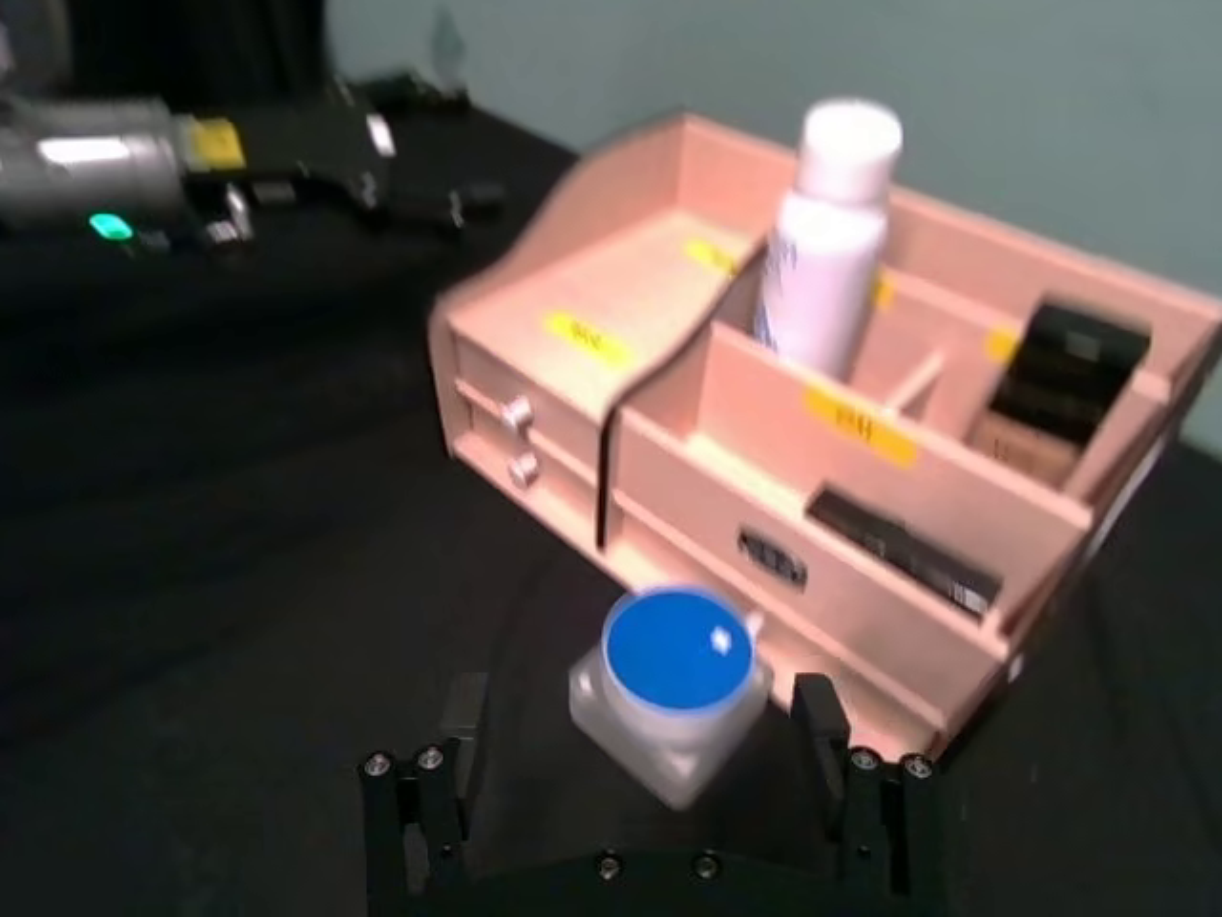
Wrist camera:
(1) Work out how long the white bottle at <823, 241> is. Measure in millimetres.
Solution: 100 mm
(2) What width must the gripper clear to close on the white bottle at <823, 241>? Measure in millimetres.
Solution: 40 mm
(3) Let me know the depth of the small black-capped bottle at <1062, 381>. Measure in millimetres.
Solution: 260 mm
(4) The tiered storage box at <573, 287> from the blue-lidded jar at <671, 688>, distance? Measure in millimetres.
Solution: 213 mm
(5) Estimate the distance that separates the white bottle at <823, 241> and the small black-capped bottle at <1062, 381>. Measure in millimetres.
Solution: 96 mm
